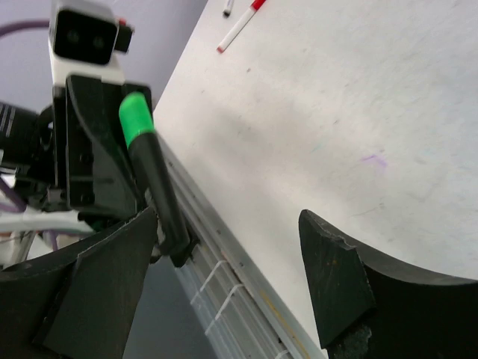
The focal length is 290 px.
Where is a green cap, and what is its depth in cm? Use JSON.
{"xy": [135, 115], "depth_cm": 18.4}
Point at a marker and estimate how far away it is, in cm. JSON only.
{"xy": [229, 37], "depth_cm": 52.6}
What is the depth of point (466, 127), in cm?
24.9
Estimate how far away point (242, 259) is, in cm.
40.6
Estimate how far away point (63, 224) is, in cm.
42.2
